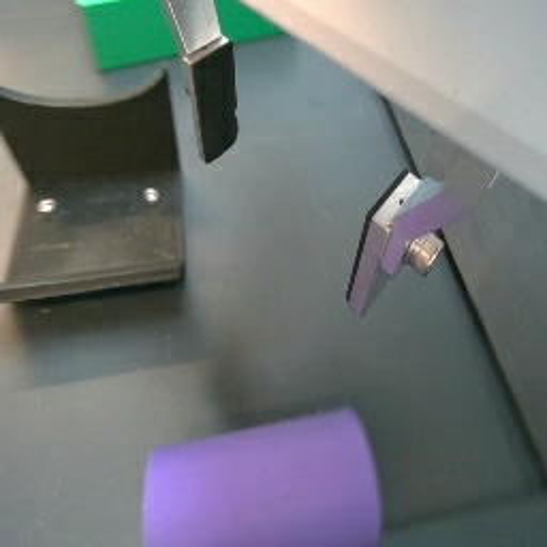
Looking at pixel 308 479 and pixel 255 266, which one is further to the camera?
pixel 255 266

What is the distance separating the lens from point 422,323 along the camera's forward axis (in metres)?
0.238

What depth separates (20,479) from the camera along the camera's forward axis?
0.180 metres

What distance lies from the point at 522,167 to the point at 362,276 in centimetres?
7.1

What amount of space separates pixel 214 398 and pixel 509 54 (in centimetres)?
18.8

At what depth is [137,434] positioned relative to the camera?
19.4 centimetres

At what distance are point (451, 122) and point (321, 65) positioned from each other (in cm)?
33.9

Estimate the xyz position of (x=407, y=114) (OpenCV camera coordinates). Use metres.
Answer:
(0.135, -0.115, 0.320)

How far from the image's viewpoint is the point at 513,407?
213mm

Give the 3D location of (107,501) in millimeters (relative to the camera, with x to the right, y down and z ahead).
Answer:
(-86, 92, 178)

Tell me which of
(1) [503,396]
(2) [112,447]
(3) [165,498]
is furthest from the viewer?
(1) [503,396]

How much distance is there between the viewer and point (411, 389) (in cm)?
21.6

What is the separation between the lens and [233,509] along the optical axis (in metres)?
0.137

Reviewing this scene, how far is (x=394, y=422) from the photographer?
207 mm

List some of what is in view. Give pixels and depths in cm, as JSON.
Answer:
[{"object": "peg", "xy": [261, 488], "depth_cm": 14.1}]

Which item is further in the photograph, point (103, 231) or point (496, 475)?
point (103, 231)

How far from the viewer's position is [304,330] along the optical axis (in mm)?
230

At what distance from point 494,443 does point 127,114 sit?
294 millimetres
